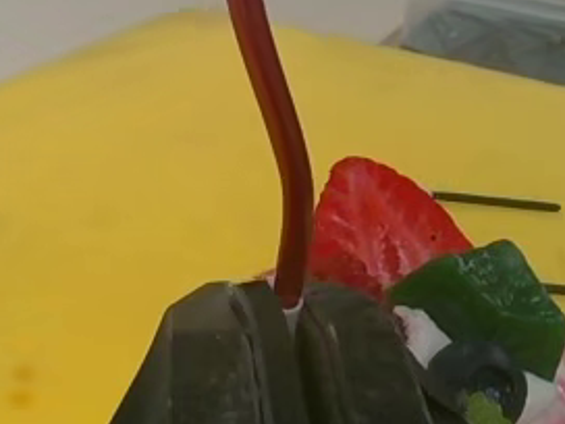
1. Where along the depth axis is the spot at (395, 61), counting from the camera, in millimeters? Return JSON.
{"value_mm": 450}
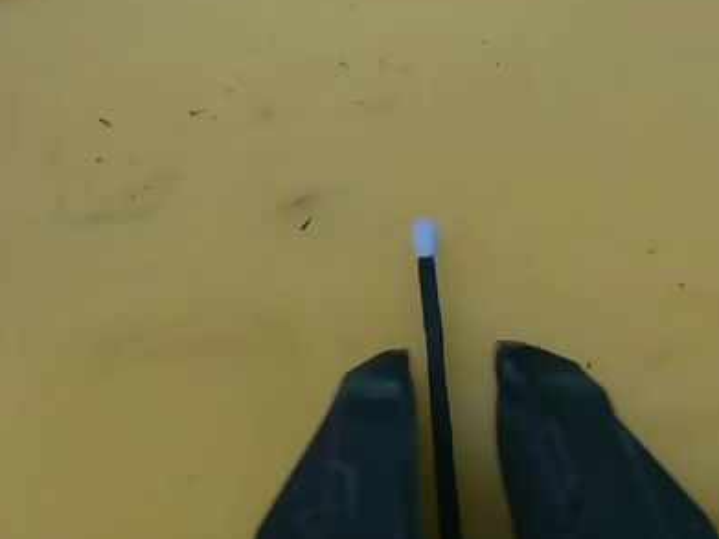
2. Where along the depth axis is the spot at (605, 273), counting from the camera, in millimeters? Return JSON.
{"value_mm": 115}
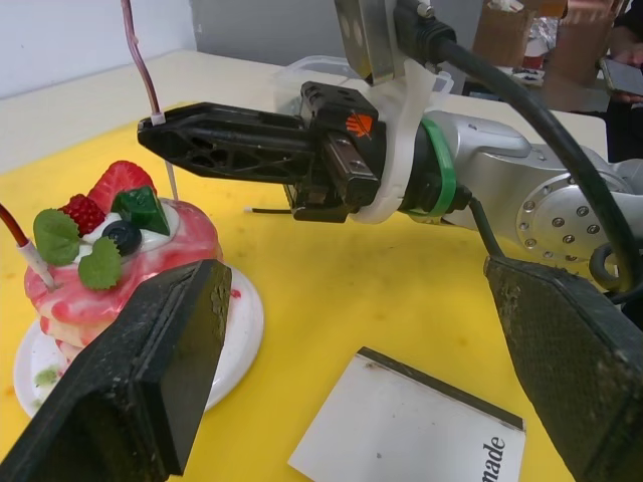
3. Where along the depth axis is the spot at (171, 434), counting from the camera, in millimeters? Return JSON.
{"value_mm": 61}
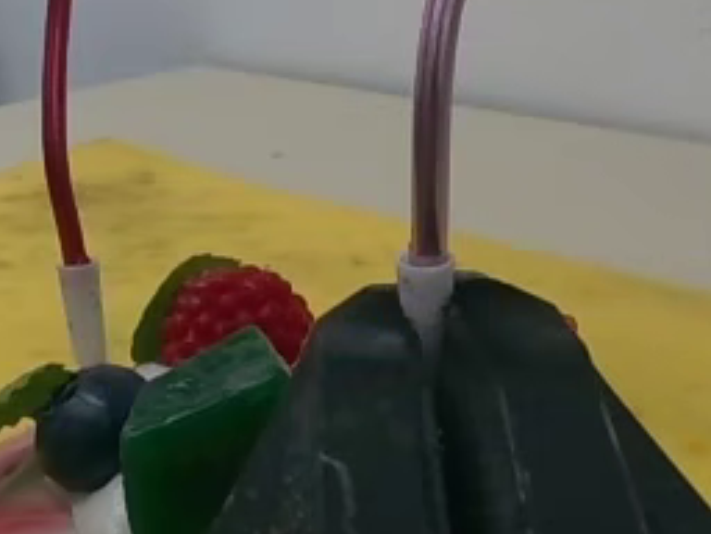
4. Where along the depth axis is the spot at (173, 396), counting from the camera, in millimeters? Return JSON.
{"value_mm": 115}
